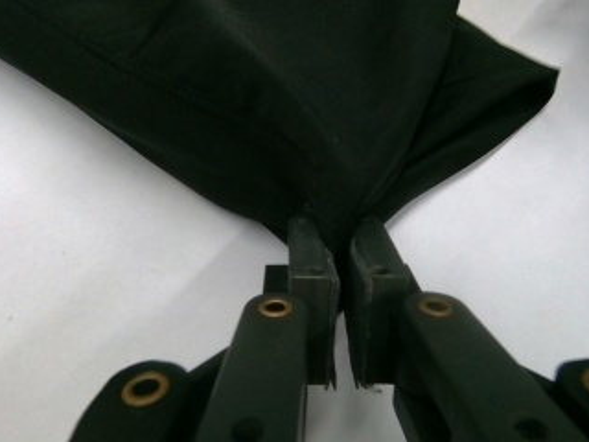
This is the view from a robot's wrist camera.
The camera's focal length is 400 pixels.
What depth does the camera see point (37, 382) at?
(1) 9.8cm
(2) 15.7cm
(1) 9.8cm
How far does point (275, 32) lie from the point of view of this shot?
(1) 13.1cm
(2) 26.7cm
(1) 13.1cm
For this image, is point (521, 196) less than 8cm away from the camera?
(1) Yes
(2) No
(2) No
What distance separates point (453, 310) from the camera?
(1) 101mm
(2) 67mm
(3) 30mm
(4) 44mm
(2) 67mm
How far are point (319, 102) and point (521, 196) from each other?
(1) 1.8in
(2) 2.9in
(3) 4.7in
(2) 2.9in
